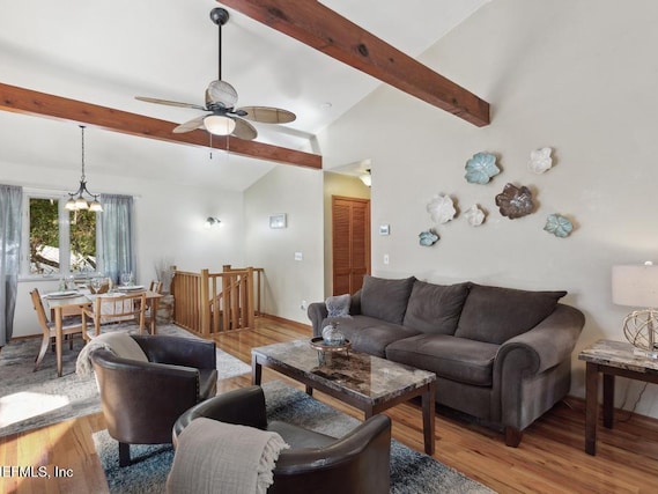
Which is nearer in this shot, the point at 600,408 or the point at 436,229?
the point at 600,408

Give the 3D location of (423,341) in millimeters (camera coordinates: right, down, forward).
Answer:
(802, 809, 3107)

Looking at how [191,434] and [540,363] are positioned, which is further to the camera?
[540,363]

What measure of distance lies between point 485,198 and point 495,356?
5.78ft

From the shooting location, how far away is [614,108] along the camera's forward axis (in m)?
2.98

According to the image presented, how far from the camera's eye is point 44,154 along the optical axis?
15.7 ft

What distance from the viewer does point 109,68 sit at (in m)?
3.46

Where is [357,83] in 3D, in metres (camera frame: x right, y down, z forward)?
(0.35, -2.04, 4.53)

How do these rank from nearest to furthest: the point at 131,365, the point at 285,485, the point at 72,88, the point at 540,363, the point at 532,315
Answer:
the point at 285,485, the point at 131,365, the point at 540,363, the point at 532,315, the point at 72,88

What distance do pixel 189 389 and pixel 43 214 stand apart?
4.95 metres

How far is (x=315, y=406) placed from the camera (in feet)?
9.82

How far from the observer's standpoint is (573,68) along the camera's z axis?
317 centimetres

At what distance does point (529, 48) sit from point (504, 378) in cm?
296

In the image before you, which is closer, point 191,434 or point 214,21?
point 191,434

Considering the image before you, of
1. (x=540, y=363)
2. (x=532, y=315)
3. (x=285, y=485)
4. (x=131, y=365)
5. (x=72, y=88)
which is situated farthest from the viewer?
(x=72, y=88)

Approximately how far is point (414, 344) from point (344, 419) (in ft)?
2.77

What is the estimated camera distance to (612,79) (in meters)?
2.99

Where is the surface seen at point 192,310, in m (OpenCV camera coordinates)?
(-2.16, 1.01, 5.60)

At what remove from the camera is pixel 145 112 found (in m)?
4.28

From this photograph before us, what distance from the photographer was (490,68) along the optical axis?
3.67m

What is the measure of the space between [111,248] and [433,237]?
4918 millimetres

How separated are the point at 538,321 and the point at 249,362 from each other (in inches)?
116

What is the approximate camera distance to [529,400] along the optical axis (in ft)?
8.22
